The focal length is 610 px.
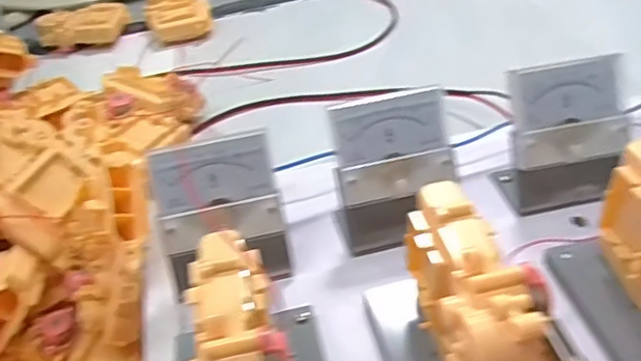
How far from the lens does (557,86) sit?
0.340 meters

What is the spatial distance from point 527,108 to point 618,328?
0.122 metres

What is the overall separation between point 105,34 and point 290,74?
22.5cm

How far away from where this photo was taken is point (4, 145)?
0.447 meters

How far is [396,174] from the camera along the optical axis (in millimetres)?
334

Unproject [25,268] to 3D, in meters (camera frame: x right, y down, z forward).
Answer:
(-0.169, 0.050, 0.348)

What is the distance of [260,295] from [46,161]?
22.3cm

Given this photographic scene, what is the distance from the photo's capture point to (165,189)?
0.313 meters

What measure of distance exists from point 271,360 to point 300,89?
1.383 feet

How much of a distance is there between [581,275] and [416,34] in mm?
412

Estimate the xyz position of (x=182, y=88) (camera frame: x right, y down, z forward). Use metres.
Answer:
(-0.125, -0.083, 0.548)

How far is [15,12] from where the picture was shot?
2.550 ft

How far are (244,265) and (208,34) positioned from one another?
1.632 feet

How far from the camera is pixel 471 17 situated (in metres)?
0.693

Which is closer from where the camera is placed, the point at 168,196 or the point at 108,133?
the point at 168,196

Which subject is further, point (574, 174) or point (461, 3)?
point (461, 3)

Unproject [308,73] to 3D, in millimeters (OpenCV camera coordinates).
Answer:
(-12, -110, 623)

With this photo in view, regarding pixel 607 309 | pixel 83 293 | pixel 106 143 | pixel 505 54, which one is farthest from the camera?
pixel 505 54

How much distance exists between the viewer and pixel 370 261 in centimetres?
33.7

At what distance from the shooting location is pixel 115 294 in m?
0.331

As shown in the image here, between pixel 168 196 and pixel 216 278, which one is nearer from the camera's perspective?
pixel 216 278

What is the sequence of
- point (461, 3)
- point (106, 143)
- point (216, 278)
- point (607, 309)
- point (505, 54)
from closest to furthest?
point (216, 278), point (607, 309), point (106, 143), point (505, 54), point (461, 3)

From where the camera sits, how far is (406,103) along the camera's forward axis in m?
0.327
